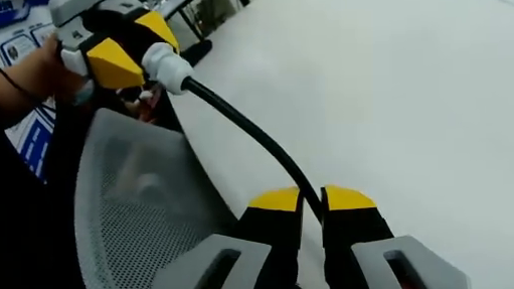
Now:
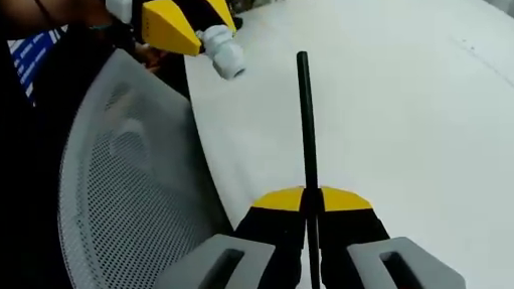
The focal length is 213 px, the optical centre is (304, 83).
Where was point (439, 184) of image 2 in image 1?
[459, 120]
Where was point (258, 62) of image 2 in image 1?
[235, 73]
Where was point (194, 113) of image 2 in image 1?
[190, 143]
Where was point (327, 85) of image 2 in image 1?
[307, 66]
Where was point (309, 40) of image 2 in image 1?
[278, 33]
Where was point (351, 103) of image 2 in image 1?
[336, 74]
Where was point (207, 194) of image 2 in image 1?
[226, 217]
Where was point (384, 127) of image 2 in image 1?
[378, 84]
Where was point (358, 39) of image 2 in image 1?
[325, 14]
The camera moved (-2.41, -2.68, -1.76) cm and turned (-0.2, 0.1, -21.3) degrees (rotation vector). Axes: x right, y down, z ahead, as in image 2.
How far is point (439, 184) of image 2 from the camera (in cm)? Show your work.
In image 1: (459, 120)
Lens distortion: too large to triangulate
Depth by eye ~ 20.7 cm
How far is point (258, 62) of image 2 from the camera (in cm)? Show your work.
In image 1: (235, 73)
Lens distortion: small
With the camera's turn undone = (235, 73) rotated by (0.2, -0.1, 21.3) degrees = (243, 48)
Parallax in x = 243 - 258 = -15 px
Pixels from centre = 243 - 304 = -61 px
Depth = (focal length * move right - pixels from centre * move ahead) / parallax = (213 * (-2.41) - (-61) * (-1.76)) / (-15) = (-513.33 - 107.36) / (-15) = -620.69 / (-15) = 41.4 cm
